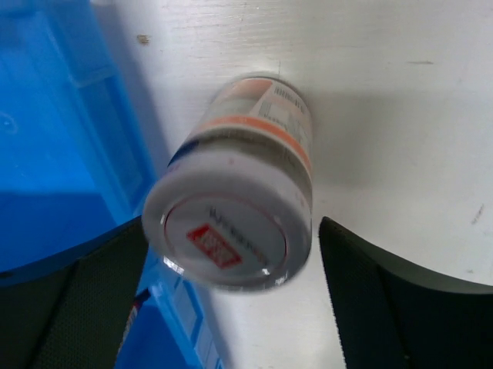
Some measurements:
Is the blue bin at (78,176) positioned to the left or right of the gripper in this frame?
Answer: Left.
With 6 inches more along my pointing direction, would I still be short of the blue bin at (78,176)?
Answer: No.
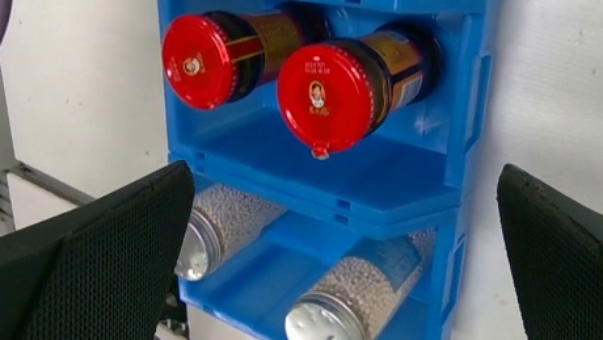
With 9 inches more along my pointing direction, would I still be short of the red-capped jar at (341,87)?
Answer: No.
